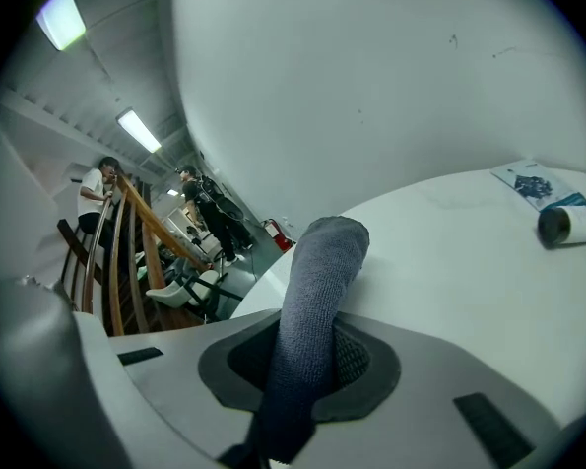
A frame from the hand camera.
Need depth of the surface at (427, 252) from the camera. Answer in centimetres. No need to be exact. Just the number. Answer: 12
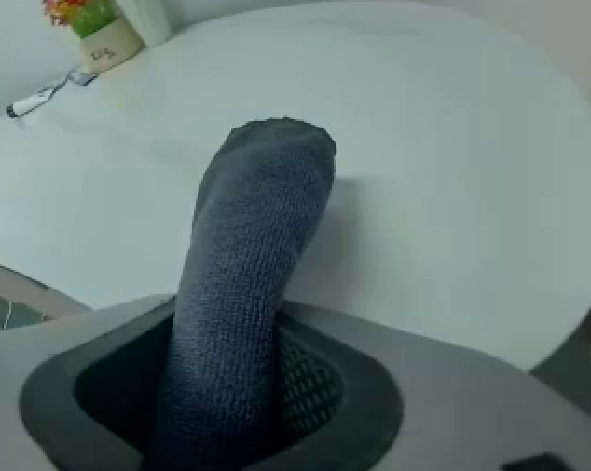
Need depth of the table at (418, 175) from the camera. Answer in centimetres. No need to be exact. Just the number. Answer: 15
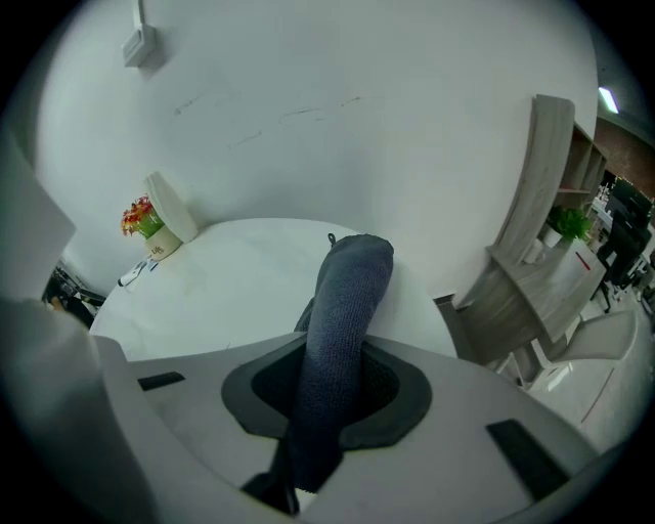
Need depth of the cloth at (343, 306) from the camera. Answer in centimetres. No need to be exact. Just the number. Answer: 9
